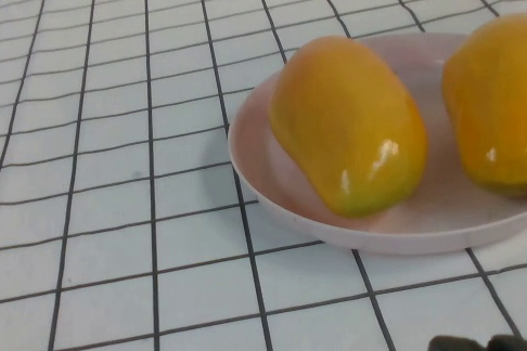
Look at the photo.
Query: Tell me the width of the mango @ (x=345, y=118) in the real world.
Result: 61 mm
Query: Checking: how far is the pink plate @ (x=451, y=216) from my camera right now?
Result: 305 mm
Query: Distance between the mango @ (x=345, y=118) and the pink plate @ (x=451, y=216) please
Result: 67 mm
